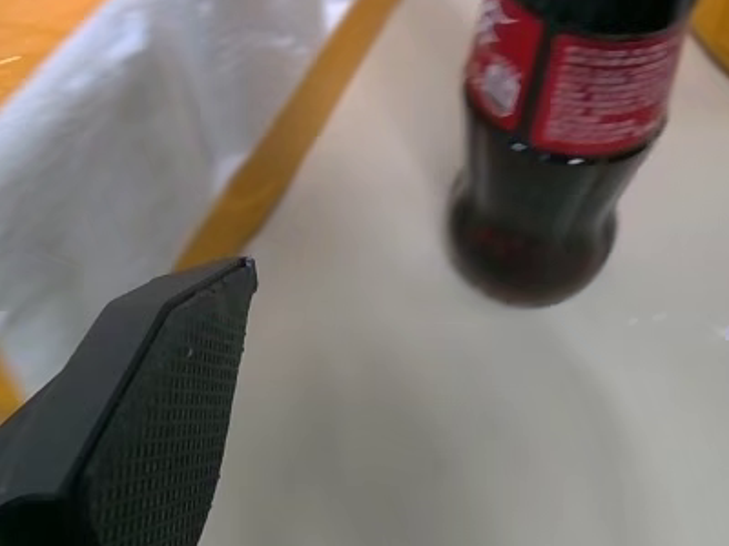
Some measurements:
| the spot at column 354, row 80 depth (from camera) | 30.8 cm |
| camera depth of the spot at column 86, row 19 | 16.8 cm |
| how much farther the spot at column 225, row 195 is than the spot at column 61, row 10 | 6.1 cm |
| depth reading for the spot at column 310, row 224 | 26.3 cm |
